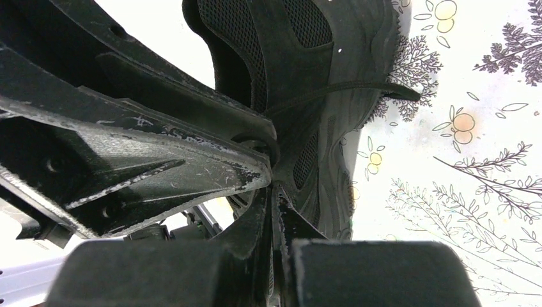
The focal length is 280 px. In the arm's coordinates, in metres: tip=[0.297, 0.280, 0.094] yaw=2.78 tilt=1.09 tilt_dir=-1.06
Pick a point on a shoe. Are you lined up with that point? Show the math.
Shoe: at (303, 51)
Going straight down, the gripper lands at: (272, 190)
Offset right in the picture ≈ 0.002 m
Offset up in the picture ≈ 0.071 m
Picture right, in the arm's axes = (cos(yaw), sin(yaw)) = (cos(2.78), sin(2.78)) = (-0.935, 0.354)
Picture up, in the arm's axes = (-sin(yaw), cos(yaw)) = (-0.354, -0.935)
Move = offset right × picture right + offset up × picture up = 0.002 × (-0.935, 0.354) + 0.071 × (-0.354, -0.935) = (-0.027, -0.066) m
Goal = tip + move = (0.297, 0.280) + (-0.027, -0.066) = (0.270, 0.214) m
Length of the move = √((-0.027)² + (-0.066)²) = 0.071 m
Lined up (within 0.02 m)? 0.071 ≥ 0.02, so no
